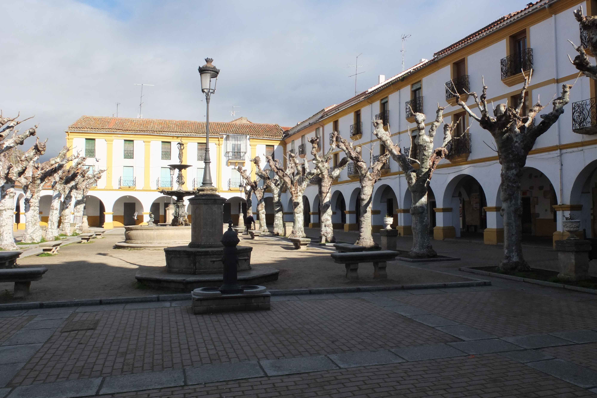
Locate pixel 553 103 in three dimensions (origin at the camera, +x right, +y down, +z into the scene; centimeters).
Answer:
(723, -270, 1230)

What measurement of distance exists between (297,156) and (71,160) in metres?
18.7

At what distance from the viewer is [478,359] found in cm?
446

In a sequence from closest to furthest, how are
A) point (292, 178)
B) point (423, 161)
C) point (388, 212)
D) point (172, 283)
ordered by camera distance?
point (172, 283), point (423, 161), point (292, 178), point (388, 212)

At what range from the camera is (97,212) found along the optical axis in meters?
42.7

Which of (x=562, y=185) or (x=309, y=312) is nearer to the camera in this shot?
(x=309, y=312)

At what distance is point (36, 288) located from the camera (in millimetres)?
8305

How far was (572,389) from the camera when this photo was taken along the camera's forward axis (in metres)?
3.67

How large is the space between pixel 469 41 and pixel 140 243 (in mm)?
16887

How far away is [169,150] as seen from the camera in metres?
42.0

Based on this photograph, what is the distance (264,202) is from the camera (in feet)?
108

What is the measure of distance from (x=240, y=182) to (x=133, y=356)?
3554 centimetres

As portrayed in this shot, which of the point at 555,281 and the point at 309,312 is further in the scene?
the point at 555,281

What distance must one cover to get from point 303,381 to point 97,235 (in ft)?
83.2

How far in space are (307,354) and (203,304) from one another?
2.27 metres

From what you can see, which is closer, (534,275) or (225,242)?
(225,242)

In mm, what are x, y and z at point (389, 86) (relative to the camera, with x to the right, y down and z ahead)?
(5416, -6700, 25844)

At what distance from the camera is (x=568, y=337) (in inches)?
205

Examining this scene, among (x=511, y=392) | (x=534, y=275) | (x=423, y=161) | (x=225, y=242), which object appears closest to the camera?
(x=511, y=392)

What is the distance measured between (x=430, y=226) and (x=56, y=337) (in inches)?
1039

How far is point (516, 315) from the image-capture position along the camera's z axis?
6309 mm

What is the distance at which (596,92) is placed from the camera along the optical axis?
14.4m

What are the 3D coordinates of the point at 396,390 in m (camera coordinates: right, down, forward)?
(0.83, 1.62, 3.67)
